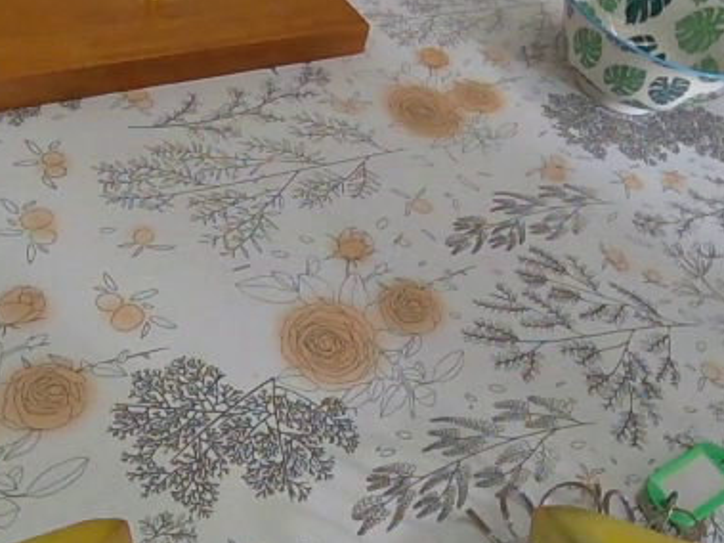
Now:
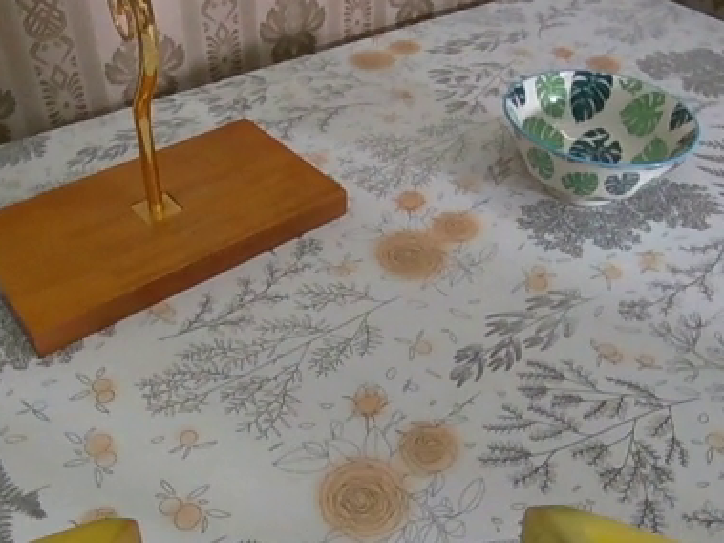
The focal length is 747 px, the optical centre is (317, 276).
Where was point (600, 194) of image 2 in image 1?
[641, 97]
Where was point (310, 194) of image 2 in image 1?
[329, 18]
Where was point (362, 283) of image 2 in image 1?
[366, 126]
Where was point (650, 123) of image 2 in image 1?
[706, 40]
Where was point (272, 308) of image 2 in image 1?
[263, 127]
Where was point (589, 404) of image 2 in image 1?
[587, 304]
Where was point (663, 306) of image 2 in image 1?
[679, 228]
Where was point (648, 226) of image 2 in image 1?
[677, 147]
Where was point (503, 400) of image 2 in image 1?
[498, 279]
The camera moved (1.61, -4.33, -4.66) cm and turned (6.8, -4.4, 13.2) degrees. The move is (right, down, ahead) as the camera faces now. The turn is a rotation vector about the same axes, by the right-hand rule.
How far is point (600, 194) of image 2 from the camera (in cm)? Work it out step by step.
Match in image 1: (641, 97)
Lens distortion: small
Corrected for the turn = (641, 97) rotated by (-6.8, 4.4, -13.2) degrees = (661, 108)
Shift in y = 108 - 194 = -86 px
Pixels from centre = 108 - 276 = -168 px
Depth = (focal length × move down - pixels from centre × move ahead) / shift = (747 × (-4.33) - (-168) × (-4.66)) / (-86) = (-3234.51 - 782.88) / (-86) = -4017.39 / (-86) = 46.7 cm
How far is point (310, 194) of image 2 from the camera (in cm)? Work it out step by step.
Match in image 1: (329, 18)
Lens distortion: small
Corrected for the turn = (329, 18) rotated by (-6.8, 4.4, -13.2) degrees = (337, 110)
Shift in y = 110 - 194 = -84 px
Pixels from centre = 110 - 276 = -166 px
Depth = (focal length × move down - pixels from centre × move ahead) / shift = (747 × (-4.33) - (-166) × (-4.66)) / (-84) = (-3234.51 - 773.56) / (-84) = -4008.07 / (-84) = 47.7 cm
